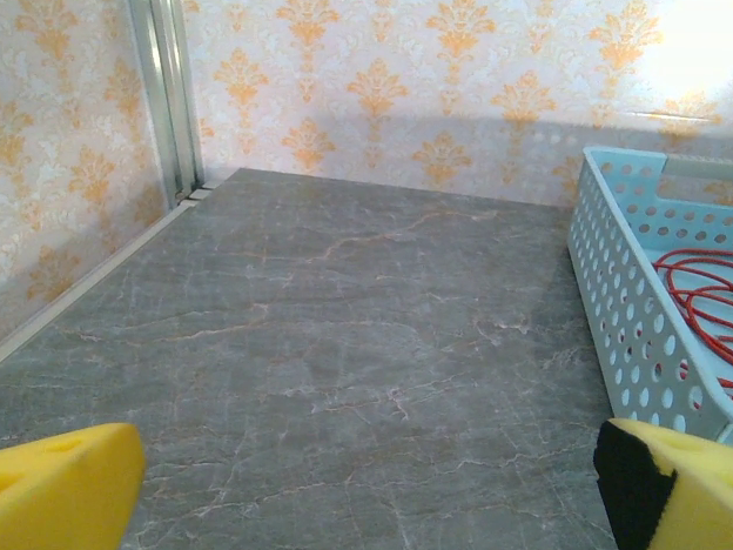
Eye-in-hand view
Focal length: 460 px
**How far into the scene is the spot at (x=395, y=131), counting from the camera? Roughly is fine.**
48 centimeters

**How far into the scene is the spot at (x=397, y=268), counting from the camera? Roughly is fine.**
36 centimeters

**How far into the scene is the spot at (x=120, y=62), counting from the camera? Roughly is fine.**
42 centimeters

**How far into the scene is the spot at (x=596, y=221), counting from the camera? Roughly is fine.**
31 centimeters

